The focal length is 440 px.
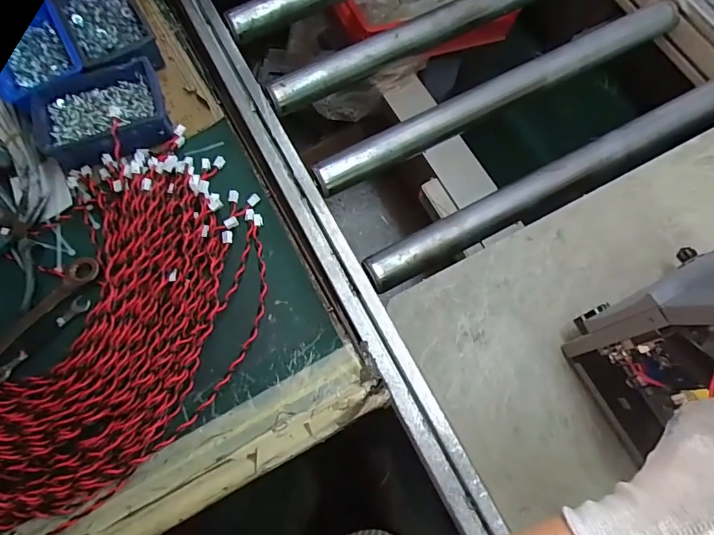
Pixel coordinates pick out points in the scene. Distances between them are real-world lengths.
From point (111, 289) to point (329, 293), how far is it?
232 millimetres

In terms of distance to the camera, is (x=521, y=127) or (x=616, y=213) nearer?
(x=616, y=213)

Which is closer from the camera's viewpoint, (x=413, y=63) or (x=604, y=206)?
(x=604, y=206)

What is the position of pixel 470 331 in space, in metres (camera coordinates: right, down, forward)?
(0.127, 0.072, 0.497)

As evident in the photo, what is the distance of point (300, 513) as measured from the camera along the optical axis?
1008mm

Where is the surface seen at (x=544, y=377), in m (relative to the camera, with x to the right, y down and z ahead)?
(0.204, 0.120, 0.481)

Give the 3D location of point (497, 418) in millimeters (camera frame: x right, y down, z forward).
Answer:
(148, 159, 465)

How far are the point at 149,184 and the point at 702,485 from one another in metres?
0.544

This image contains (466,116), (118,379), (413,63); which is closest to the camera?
(118,379)

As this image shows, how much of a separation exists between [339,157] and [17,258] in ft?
1.342

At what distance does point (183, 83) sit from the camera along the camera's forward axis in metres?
0.596

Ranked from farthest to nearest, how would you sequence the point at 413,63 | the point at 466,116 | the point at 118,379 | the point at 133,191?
the point at 413,63 → the point at 466,116 → the point at 133,191 → the point at 118,379

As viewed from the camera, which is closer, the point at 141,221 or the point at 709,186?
the point at 141,221

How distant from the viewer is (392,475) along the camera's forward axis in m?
1.104

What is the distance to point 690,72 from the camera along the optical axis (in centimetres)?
69.4

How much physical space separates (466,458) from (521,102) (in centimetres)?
128.8

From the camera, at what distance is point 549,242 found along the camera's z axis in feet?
1.745

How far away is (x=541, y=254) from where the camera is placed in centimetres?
52.7

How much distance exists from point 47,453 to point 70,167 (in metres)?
0.324

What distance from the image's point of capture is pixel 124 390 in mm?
450

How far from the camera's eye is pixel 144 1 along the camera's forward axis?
0.647 meters

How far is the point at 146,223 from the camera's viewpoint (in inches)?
19.59

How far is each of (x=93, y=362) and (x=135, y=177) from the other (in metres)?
0.213
